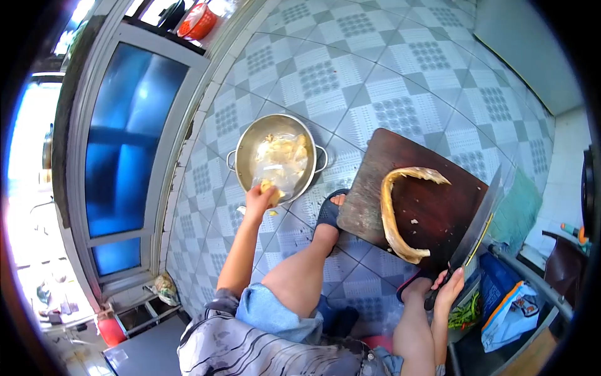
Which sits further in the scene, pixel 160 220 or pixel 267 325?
pixel 160 220

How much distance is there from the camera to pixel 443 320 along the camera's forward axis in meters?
0.269

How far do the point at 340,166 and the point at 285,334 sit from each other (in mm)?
511

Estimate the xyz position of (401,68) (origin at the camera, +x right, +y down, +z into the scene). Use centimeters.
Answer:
(33.5, -42.7, 49.4)

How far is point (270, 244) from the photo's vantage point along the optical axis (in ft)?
2.369

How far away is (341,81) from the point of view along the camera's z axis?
22.47 inches

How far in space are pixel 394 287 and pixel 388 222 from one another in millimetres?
370

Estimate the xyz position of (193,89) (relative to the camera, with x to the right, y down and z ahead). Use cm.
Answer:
(-49.4, -46.8, 67.1)

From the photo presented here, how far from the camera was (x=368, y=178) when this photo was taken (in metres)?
0.420

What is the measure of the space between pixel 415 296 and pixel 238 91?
1.009 meters

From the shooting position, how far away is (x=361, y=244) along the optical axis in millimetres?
604

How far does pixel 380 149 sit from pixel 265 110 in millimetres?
483

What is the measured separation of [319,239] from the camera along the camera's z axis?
0.502 m

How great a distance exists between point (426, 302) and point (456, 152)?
0.453 metres

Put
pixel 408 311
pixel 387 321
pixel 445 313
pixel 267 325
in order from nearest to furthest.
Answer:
pixel 267 325, pixel 445 313, pixel 408 311, pixel 387 321

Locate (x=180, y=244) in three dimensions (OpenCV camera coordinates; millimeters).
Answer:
(-747, 311, 971)

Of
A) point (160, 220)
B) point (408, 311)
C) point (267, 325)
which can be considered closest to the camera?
point (267, 325)

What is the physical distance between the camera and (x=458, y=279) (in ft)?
0.921

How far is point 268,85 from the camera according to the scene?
67.4 centimetres

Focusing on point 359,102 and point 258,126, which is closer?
point 359,102

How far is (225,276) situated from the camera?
38.9 centimetres

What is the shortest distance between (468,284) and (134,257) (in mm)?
1855
